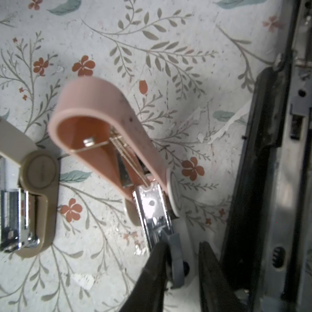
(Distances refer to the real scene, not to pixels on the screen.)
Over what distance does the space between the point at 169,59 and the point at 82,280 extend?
15.2 centimetres

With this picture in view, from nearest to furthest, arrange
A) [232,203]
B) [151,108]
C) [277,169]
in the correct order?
[277,169], [232,203], [151,108]

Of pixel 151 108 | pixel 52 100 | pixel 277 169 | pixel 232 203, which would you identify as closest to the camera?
pixel 277 169

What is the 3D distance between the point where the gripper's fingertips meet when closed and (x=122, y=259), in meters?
0.047

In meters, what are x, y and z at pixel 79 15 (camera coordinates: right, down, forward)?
(-0.056, -0.100, 0.140)

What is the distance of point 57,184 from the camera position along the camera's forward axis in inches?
5.35

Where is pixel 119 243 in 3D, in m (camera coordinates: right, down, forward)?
(-0.023, 0.054, 0.123)

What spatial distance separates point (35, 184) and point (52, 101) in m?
0.058

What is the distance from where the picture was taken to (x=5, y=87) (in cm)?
15.5

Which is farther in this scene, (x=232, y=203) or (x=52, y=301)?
(x=52, y=301)

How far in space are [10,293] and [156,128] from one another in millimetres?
151

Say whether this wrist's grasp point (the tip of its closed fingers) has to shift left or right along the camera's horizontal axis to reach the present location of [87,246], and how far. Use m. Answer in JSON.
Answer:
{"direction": "left", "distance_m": 0.059}

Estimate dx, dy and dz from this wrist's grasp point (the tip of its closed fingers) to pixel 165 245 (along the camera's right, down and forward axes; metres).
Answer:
(-0.008, -0.006, -0.004)

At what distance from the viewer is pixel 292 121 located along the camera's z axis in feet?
0.236

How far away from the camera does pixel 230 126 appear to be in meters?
0.106

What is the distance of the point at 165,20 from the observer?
0.121m

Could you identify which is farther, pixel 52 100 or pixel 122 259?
pixel 52 100

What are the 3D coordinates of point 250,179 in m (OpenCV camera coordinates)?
(0.052, 0.012, 0.090)

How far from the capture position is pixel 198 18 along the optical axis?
11.5 centimetres

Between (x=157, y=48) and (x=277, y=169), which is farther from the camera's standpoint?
(x=157, y=48)

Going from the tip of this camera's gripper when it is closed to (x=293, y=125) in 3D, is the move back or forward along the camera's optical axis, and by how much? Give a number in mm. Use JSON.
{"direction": "back", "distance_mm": 23}

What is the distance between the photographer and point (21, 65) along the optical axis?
152 mm

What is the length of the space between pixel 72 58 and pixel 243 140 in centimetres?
13.5

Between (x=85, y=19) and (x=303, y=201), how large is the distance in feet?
0.588

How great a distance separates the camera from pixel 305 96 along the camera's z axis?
2.76 inches

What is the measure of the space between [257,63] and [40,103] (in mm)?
156

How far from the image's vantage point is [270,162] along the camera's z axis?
7.9 cm
